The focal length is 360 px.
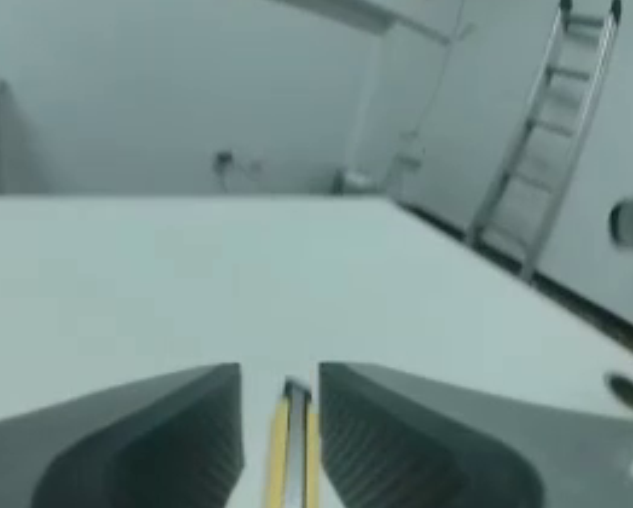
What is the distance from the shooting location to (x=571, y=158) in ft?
6.257

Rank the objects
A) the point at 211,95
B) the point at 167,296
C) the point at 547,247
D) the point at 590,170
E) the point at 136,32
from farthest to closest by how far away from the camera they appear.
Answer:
the point at 547,247, the point at 590,170, the point at 211,95, the point at 136,32, the point at 167,296

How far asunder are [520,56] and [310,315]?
267.9cm

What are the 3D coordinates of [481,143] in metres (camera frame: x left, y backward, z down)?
(-1.216, -2.474, -0.758)

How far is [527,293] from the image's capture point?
1.598 feet

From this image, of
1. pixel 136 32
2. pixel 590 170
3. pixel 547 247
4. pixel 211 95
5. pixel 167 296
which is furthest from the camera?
pixel 547 247

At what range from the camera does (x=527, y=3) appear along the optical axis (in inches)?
79.19

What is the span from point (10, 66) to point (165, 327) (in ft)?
5.172

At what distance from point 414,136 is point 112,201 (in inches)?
107.05

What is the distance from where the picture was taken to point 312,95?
6.770ft

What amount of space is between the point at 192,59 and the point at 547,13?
2333mm

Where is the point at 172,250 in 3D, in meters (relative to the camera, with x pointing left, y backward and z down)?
(0.153, -0.374, -0.001)

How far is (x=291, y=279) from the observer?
38.9cm

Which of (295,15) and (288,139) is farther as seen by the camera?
(288,139)

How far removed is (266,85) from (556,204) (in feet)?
6.075

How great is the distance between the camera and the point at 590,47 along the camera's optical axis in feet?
5.920

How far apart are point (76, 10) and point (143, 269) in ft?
4.920

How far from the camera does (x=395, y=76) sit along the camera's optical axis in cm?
233.3

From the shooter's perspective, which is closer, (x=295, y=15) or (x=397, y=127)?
(x=295, y=15)

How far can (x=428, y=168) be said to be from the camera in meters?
2.838

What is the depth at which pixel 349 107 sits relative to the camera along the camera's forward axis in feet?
7.485

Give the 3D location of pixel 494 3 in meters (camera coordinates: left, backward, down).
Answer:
(-1.365, -2.171, -1.762)

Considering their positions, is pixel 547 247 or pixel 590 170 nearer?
pixel 590 170
